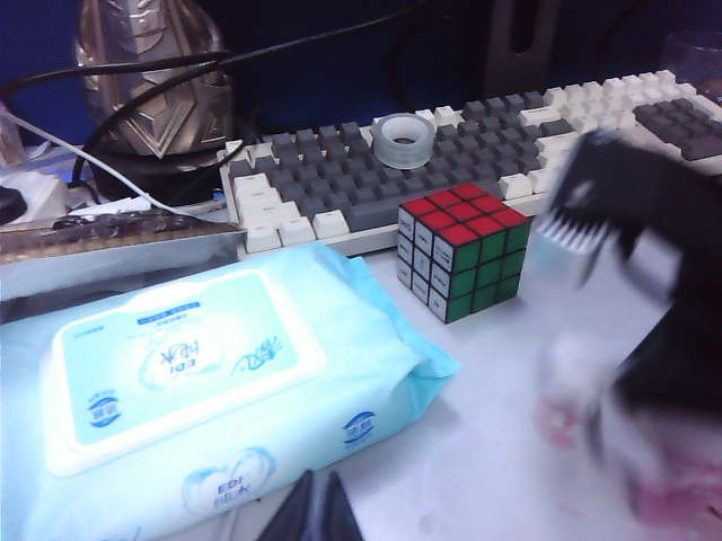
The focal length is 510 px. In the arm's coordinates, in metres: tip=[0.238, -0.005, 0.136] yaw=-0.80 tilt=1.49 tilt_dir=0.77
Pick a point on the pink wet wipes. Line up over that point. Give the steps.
Pink wet wipes: pixel (667, 496)
Spot straight below the gripper: below the image
Offset right in the image ~ 0.128 m
Offset up in the image ~ 0.073 m
Image right, in the arm's axes = (cos(yaw), sin(yaw)) = (cos(-0.80), sin(-0.80)) = (0.697, -0.717)
Image up, in the arm's axes = (-sin(yaw), cos(yaw)) = (0.717, 0.697)
Move = offset right * image right + offset up * image up = 0.128 * (0.697, -0.717) + 0.073 * (0.717, 0.697) = (0.142, -0.041) m
New position = tip + move = (0.238, -0.005) + (0.142, -0.041) = (0.380, -0.046) m
Distance to move = sqrt(0.142**2 + (-0.041)**2) = 0.148 m
Lined up before the move (within 0.02 m)? 0.148 >= 0.02, so no
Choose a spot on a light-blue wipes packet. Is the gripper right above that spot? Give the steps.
Light-blue wipes packet: pixel (192, 382)
Spot straight below the gripper: below the image
Offset right in the image ~ -0.067 m
Offset up in the image ~ 0.089 m
Image right, in the arm's axes = (cos(yaw), sin(yaw)) = (cos(-0.80), sin(-0.80)) = (0.697, -0.717)
Image up, in the arm's axes = (-sin(yaw), cos(yaw)) = (0.717, 0.697)
Move = offset right * image right + offset up * image up = -0.067 * (0.697, -0.717) + 0.089 * (0.717, 0.697) = (0.017, 0.110) m
New position = tip + move = (0.238, -0.005) + (0.017, 0.110) = (0.255, 0.105) m
Distance to move = sqrt(0.017**2 + 0.110**2) = 0.111 m
Lined up (within 0.02 m)? 0.111 >= 0.02, so no
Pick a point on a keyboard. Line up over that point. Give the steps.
Keyboard: pixel (372, 180)
Spot straight below the gripper: below the image
Offset right in the image ~ 0.005 m
Offset up in the image ~ 0.295 m
Image right, in the arm's axes = (cos(yaw), sin(yaw)) = (cos(-0.80), sin(-0.80)) = (0.697, -0.717)
Image up, in the arm's axes = (-sin(yaw), cos(yaw)) = (0.717, 0.697)
Move = offset right * image right + offset up * image up = 0.005 * (0.697, -0.717) + 0.295 * (0.717, 0.697) = (0.215, 0.202) m
New position = tip + move = (0.238, -0.005) + (0.215, 0.202) = (0.453, 0.197) m
Distance to move = sqrt(0.215**2 + 0.202**2) = 0.295 m
Lined up before the move (within 0.02 m)? 0.295 >= 0.02, so no
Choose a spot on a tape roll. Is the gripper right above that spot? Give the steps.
Tape roll: pixel (406, 138)
Spot straight below the gripper: below the image
Offset right in the image ~ 0.032 m
Offset up in the image ~ 0.345 m
Image right, in the arm's axes = (cos(yaw), sin(yaw)) = (cos(-0.80), sin(-0.80)) = (0.697, -0.717)
Image up, in the arm's axes = (-sin(yaw), cos(yaw)) = (0.717, 0.697)
Move = offset right * image right + offset up * image up = 0.032 * (0.697, -0.717) + 0.345 * (0.717, 0.697) = (0.270, 0.218) m
New position = tip + move = (0.238, -0.005) + (0.270, 0.218) = (0.508, 0.213) m
Distance to move = sqrt(0.270**2 + 0.218**2) = 0.347 m
Lined up (within 0.02 m)? 0.347 >= 0.02, so no
